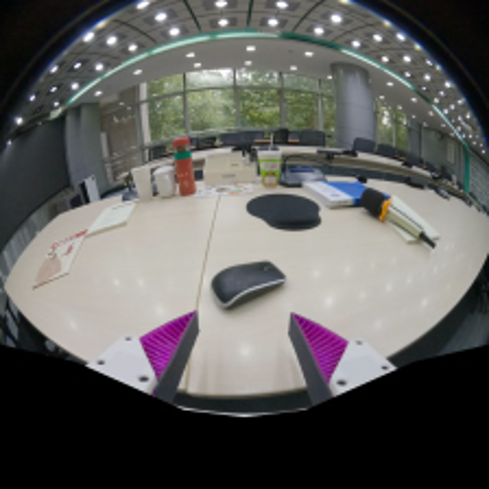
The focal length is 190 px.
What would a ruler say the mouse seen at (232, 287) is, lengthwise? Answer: 9.8 centimeters.
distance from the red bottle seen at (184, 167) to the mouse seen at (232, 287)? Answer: 53.9 centimeters.
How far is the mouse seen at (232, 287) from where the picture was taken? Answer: 25.5 centimeters.
